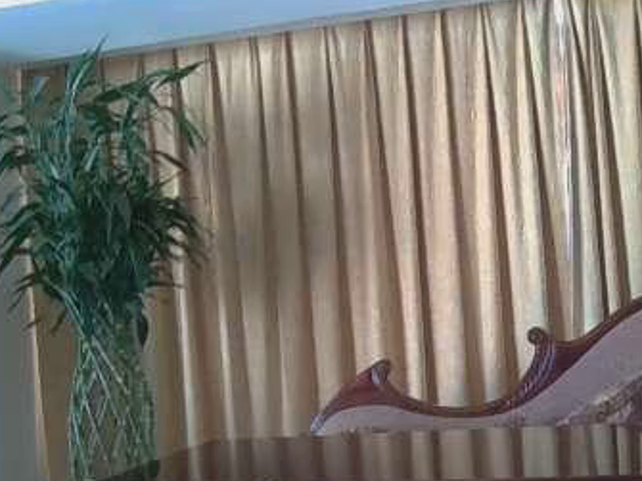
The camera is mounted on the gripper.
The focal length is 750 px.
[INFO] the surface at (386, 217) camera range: 3.296 metres.
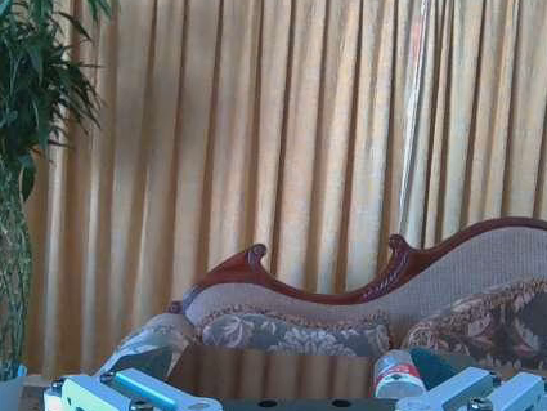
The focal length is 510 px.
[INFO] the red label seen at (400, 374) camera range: 0.625 metres.
